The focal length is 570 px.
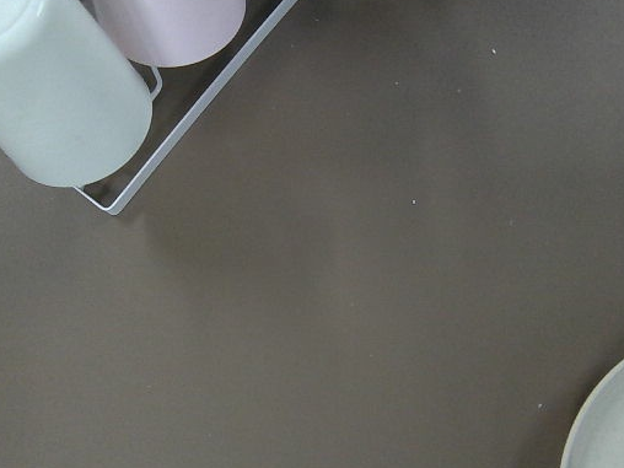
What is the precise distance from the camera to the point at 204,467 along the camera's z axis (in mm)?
331

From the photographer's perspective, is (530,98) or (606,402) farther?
(530,98)

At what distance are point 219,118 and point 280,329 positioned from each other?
0.141 meters

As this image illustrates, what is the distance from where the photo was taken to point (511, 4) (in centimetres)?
38.2

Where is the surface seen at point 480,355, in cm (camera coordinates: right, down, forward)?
(10.0, 7.2, 34.3)

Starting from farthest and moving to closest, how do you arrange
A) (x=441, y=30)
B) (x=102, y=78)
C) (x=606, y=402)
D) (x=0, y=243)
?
(x=441, y=30) → (x=0, y=243) → (x=606, y=402) → (x=102, y=78)

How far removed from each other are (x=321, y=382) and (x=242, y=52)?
0.213m

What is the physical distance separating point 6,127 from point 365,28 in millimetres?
236

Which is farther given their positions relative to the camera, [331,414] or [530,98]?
[530,98]

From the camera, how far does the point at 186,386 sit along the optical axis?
33.9cm

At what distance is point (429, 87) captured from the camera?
373mm

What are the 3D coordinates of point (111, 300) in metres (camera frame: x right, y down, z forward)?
(-0.125, 0.041, 0.349)

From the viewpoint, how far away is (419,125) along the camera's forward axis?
1.208 feet

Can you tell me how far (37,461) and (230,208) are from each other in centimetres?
19.3

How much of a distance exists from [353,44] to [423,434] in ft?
0.811

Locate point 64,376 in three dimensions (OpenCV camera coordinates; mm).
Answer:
(-152, 87, 340)

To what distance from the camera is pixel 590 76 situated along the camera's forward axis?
1.224ft

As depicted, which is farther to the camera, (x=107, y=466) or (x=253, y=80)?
(x=253, y=80)

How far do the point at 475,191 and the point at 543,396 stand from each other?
0.128 metres

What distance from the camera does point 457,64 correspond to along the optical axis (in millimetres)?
375

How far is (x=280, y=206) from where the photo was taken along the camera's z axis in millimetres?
359

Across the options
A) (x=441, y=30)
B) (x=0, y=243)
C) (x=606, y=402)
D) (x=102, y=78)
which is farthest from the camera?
(x=441, y=30)

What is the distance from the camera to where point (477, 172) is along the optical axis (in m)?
0.363
